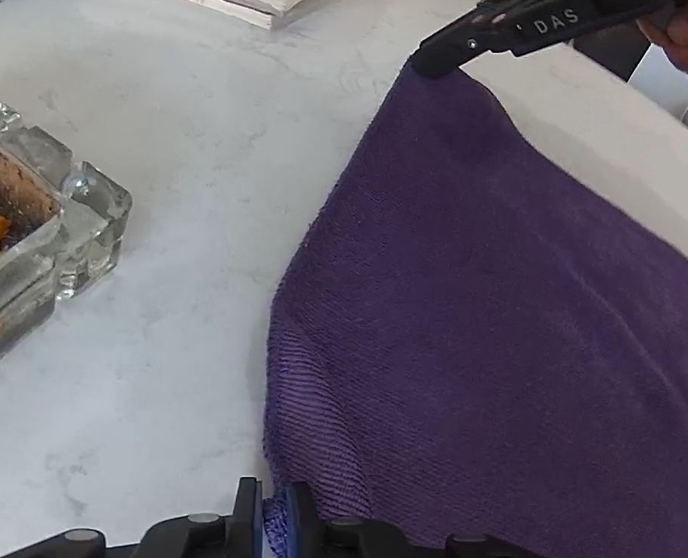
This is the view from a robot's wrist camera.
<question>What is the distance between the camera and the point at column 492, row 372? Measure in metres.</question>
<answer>About 0.218 metres</answer>
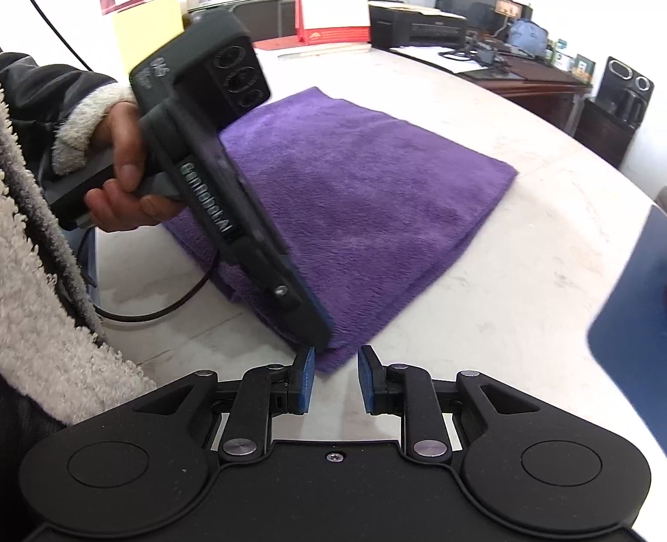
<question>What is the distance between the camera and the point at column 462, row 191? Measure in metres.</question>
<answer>About 0.277 metres</answer>
